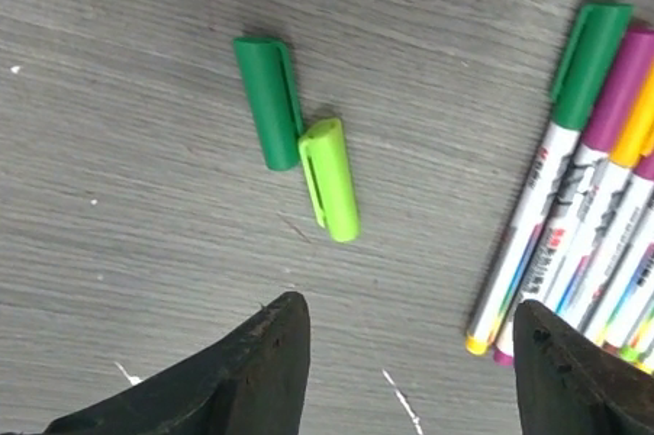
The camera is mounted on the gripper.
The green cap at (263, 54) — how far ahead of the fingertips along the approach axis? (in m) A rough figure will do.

0.07 m in the pointing direction.

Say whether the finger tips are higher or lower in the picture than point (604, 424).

In the picture, the finger tips appear higher than point (604, 424).

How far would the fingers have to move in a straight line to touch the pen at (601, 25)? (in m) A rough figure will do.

Something like 0.11 m.

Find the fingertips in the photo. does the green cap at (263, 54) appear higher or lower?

In the photo, the green cap at (263, 54) appears higher than the fingertips.

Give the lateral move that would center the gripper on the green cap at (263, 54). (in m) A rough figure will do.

0.04 m to the left, roughly.

